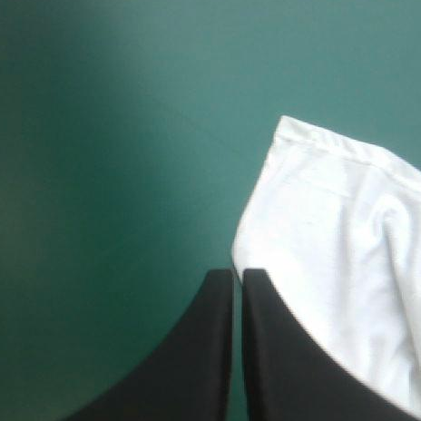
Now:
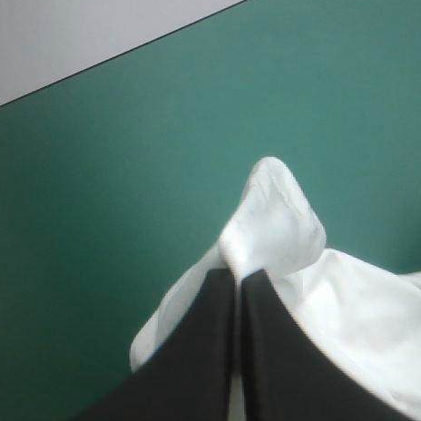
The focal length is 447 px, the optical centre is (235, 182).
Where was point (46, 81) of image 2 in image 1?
out of view
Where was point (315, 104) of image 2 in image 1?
out of view
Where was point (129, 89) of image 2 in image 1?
out of view
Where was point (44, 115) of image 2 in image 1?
out of view
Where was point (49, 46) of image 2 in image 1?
out of view
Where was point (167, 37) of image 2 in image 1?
out of view
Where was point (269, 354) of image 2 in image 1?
on the gripper
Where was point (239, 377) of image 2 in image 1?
on the gripper
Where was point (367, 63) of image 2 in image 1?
out of view
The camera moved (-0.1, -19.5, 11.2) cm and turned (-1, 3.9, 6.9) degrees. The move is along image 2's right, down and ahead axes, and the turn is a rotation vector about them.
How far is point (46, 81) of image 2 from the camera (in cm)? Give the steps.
In image 1: out of view, so can't triangulate
Depth by eye ≈ 39.9 cm
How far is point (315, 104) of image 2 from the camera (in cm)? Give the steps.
In image 1: out of view, so can't triangulate
Depth by eye ≈ 39.0 cm
